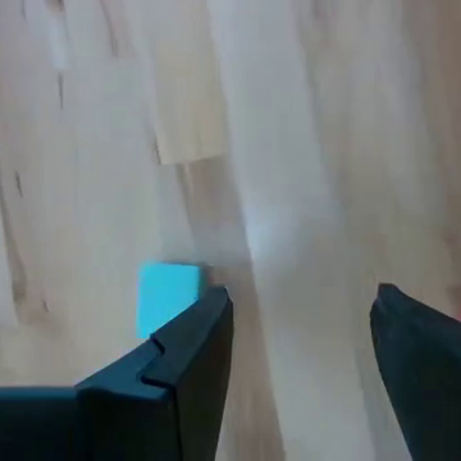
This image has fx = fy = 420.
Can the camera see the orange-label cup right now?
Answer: no
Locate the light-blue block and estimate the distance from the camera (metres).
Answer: (167, 295), 0.202 m
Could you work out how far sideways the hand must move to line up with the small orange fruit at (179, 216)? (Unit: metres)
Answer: I don't see a small orange fruit.
